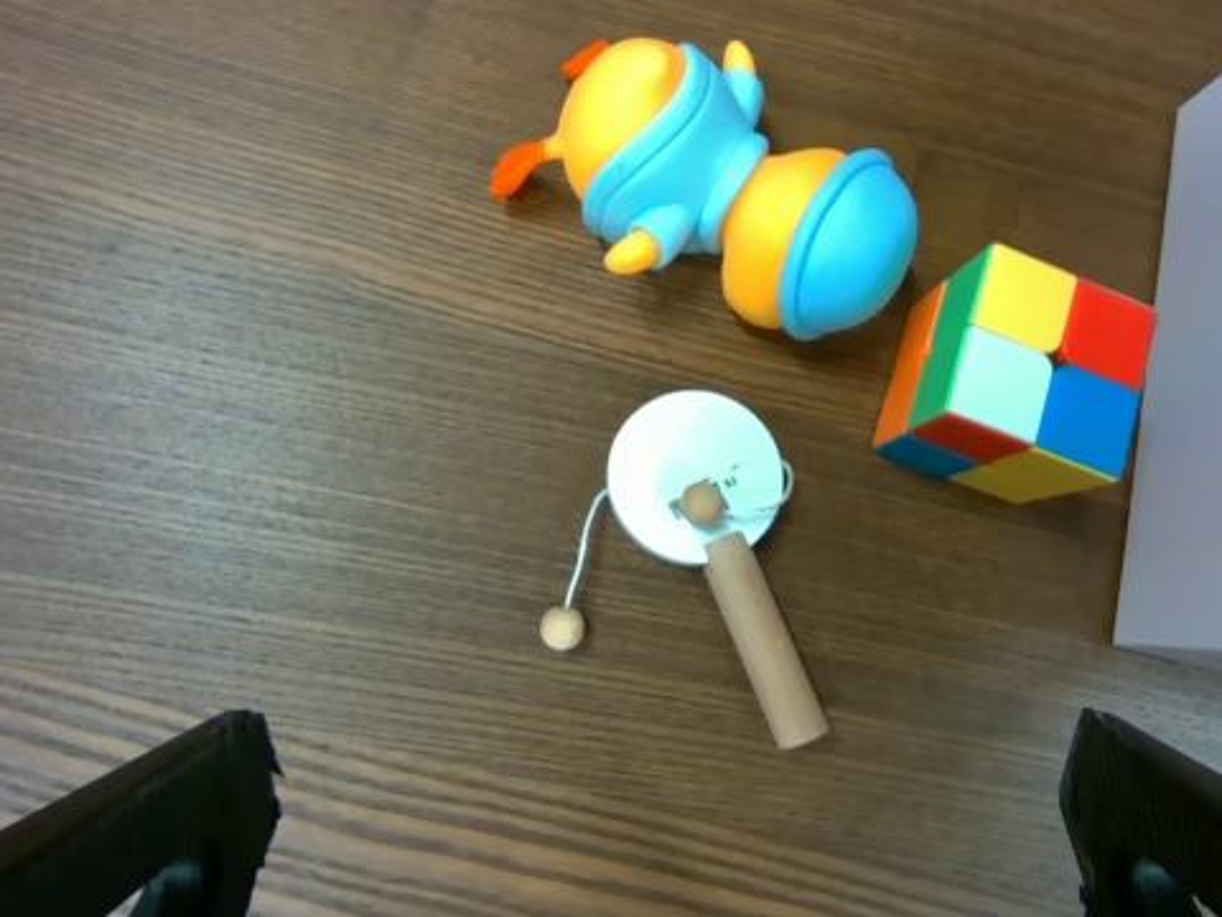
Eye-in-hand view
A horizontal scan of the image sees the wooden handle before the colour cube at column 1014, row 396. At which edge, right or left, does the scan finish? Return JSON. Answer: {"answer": "right"}
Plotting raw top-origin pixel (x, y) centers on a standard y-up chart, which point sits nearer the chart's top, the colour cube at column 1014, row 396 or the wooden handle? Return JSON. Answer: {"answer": "the wooden handle"}
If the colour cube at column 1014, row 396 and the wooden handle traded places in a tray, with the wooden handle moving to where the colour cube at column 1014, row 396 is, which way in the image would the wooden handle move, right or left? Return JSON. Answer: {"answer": "right"}
